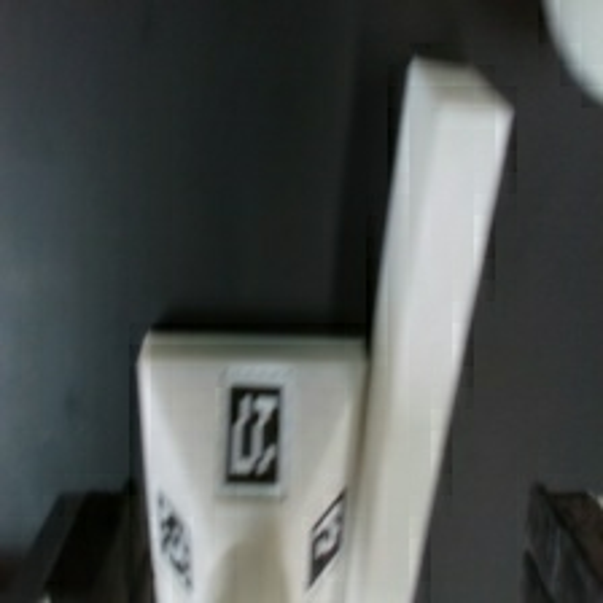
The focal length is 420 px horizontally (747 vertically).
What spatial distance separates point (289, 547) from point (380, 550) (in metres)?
0.035

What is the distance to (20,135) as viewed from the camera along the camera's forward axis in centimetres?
14.2

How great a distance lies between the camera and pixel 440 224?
4.97 inches

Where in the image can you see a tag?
[254, 432]

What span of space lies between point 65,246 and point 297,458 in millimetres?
95

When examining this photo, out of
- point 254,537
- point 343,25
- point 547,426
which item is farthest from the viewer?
point 547,426

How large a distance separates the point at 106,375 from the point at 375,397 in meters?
0.107

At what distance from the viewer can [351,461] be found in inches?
6.88

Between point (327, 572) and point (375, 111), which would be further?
point (327, 572)

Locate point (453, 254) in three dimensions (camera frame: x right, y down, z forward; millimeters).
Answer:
(45, -7, 129)

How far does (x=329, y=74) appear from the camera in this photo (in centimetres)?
14.3

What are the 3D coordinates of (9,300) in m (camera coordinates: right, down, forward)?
(-0.110, 0.001, 0.158)

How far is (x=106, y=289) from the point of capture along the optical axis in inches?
6.30

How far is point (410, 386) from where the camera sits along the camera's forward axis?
142mm

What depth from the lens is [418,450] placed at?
0.491 ft

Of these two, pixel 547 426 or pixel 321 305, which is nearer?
pixel 321 305

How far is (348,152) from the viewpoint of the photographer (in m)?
0.151
